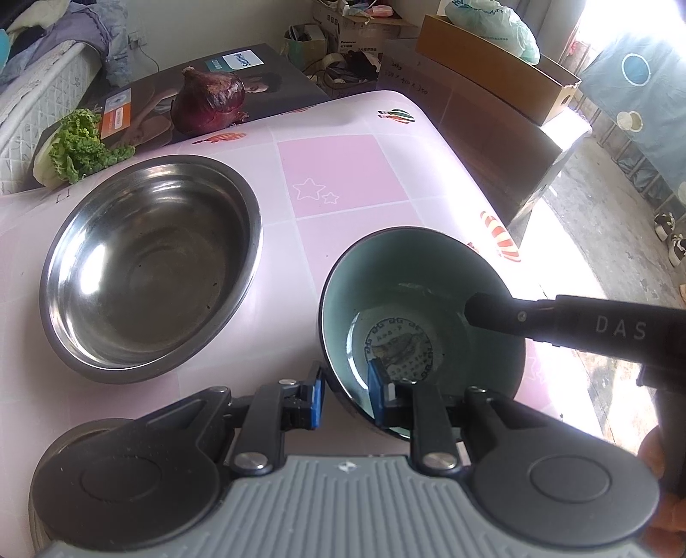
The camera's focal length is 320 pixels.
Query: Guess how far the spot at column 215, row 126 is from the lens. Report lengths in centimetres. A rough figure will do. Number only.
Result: 34
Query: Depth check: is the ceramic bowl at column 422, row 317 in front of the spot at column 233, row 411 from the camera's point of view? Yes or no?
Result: no
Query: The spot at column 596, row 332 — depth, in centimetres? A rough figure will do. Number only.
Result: 9
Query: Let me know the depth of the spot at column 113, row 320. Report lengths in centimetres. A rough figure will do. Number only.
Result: 19
